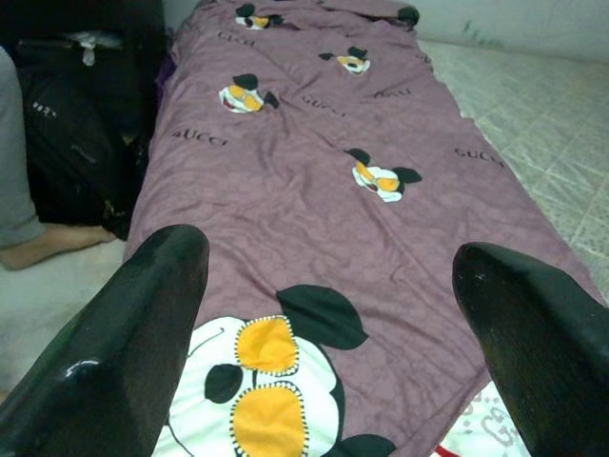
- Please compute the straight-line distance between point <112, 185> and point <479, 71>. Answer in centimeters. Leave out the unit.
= 108.8
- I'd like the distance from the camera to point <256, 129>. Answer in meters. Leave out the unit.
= 0.710
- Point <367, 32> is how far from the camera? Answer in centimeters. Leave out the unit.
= 110.6
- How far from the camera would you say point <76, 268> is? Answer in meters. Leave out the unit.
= 0.942
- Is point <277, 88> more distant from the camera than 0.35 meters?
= yes
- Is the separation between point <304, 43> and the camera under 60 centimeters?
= no
